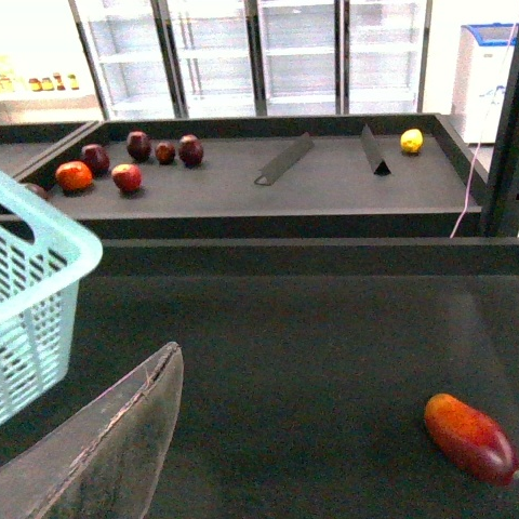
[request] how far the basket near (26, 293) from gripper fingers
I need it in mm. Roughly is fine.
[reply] 346
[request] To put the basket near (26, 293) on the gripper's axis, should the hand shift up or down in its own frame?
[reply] down
